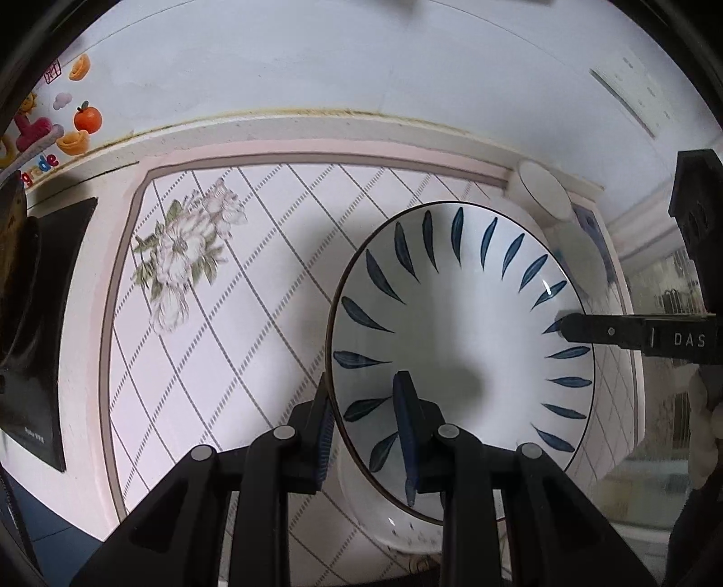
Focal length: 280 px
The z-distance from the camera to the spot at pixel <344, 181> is 12.4 inches.
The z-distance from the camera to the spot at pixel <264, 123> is 11.4 inches.
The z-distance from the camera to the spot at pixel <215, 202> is 11.0 inches.
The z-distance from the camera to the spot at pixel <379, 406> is 5.1 inches.
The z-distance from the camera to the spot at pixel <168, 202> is 10.6 inches.
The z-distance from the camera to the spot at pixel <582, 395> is 5.1 inches.
